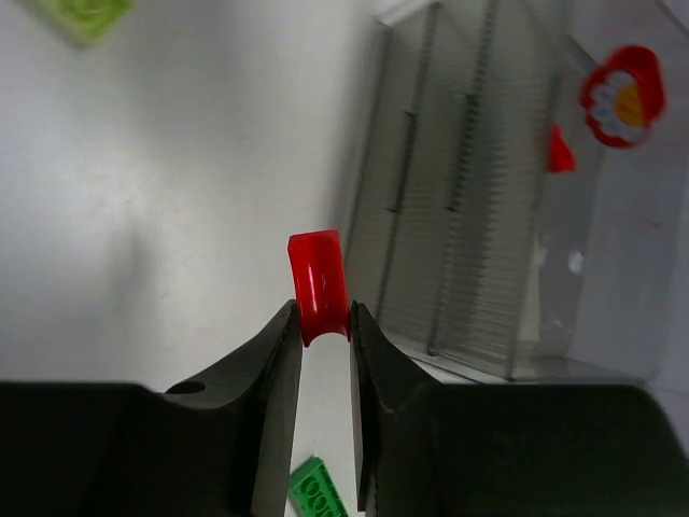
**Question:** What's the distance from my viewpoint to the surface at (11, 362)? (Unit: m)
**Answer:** 0.215

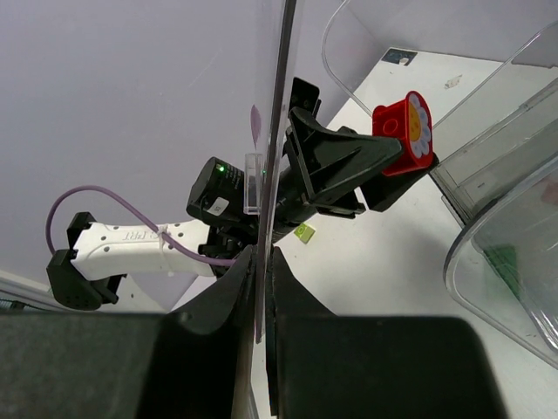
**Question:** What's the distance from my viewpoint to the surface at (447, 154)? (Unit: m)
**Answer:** 0.385

